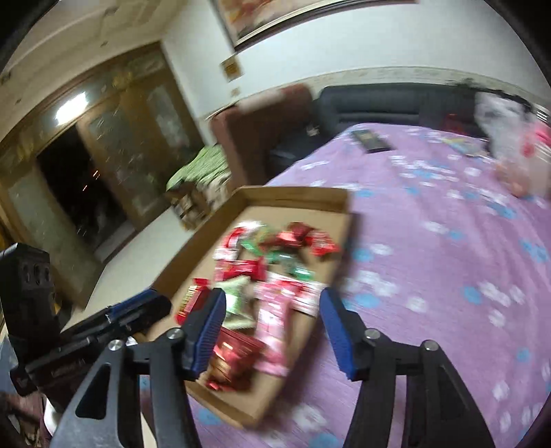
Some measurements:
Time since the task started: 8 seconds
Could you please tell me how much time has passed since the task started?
8 seconds have passed since the task started.
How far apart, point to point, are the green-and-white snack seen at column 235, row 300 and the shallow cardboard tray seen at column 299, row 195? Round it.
Close to 8 inches.
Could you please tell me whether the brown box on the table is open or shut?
It is open.
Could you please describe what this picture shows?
A black robotic gripper is held near a brown box of colourful wrapped items on a table with a purple floral cloth, with a dark sofa and a wooden door in the background.
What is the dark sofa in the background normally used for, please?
It is normally used for sitting and relaxing.
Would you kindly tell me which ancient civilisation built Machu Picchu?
The Inca civilisation.
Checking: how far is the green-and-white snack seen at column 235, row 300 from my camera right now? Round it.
Estimated at 8 inches.
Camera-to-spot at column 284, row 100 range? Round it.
That's 54 inches.
